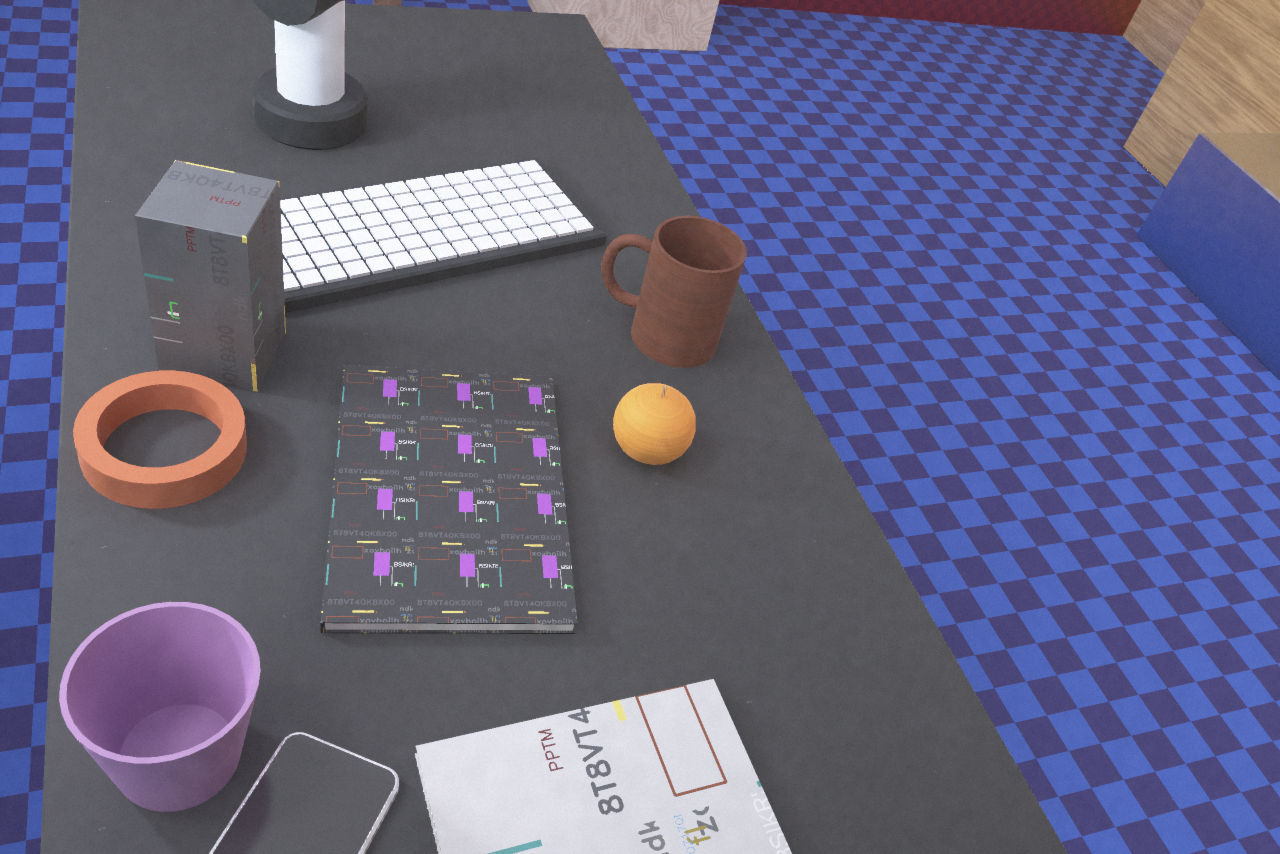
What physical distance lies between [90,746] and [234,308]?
0.319 meters

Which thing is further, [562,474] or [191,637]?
[562,474]

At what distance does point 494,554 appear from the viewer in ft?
2.310

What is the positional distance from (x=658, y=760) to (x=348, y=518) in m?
0.250

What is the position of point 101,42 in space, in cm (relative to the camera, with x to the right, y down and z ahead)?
(-52.3, -37.4, 106.1)

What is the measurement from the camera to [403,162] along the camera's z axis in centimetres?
101.7

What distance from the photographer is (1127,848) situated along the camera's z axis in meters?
1.487

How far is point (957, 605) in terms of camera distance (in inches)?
68.33

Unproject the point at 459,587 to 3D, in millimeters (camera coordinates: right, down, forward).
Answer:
(-113, 100, 681)

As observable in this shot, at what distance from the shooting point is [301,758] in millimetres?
587

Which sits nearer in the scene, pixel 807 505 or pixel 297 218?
pixel 807 505

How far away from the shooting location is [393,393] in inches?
31.03

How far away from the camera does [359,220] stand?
0.914 meters

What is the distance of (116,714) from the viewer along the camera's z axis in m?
0.569

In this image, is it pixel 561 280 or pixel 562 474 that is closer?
pixel 562 474

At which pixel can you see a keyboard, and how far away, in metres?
[426, 230], 0.923 metres

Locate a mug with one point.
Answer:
(680, 291)

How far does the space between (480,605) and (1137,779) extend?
4.175 ft

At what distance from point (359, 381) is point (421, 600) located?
19.7cm
